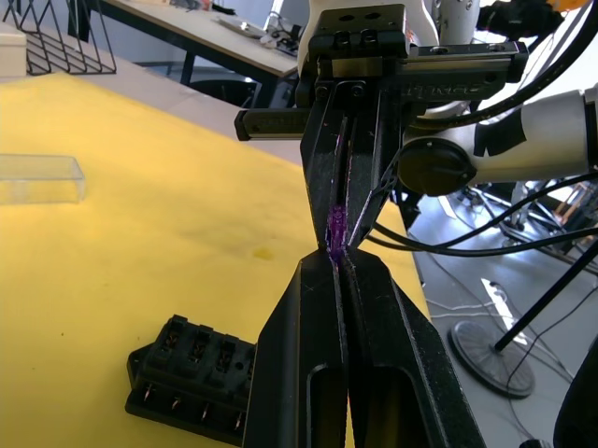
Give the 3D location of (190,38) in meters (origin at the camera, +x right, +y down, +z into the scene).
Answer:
(-0.346, -0.584, 1.150)

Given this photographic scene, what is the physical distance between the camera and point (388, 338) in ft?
0.204

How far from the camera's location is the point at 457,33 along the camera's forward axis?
303 millimetres

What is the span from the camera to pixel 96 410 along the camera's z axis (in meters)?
0.174

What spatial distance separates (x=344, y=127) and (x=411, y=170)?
200 millimetres

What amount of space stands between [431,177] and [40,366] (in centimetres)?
29.5

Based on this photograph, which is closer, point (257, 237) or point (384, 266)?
point (384, 266)

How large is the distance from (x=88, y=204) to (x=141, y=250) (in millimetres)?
65

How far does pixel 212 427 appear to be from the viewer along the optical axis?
17.9 centimetres

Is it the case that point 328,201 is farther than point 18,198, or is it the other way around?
point 18,198

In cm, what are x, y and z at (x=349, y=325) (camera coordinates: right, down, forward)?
(0.9, 1.9, 6.9)

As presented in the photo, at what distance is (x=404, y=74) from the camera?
0.144m

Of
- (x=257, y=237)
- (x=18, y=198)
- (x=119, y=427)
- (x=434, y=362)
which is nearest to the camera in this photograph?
(x=434, y=362)

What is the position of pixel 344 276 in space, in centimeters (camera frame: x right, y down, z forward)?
(1.0, 1.1, 8.0)

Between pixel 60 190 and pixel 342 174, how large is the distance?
0.882 ft

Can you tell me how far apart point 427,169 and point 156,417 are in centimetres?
25.9

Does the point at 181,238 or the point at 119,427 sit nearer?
the point at 119,427

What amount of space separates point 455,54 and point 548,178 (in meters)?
0.220

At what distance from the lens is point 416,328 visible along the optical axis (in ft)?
0.215

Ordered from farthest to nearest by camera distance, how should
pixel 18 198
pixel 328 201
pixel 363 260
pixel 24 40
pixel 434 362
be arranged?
pixel 24 40, pixel 18 198, pixel 328 201, pixel 363 260, pixel 434 362

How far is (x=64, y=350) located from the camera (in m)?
0.192

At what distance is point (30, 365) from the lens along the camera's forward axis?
180 millimetres

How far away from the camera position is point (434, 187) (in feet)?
1.037
